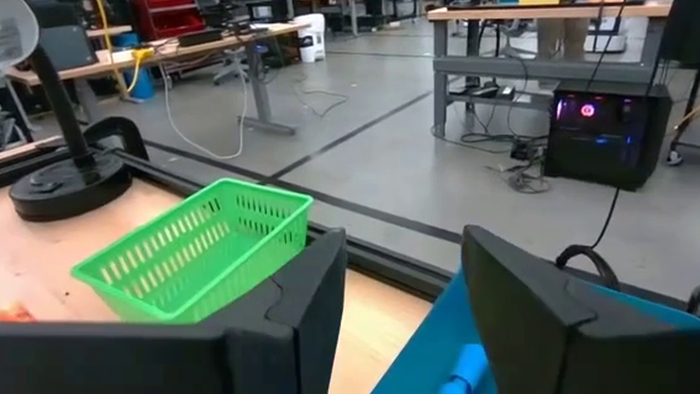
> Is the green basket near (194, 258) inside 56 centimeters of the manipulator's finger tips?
Yes
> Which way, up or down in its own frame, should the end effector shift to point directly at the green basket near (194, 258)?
Down
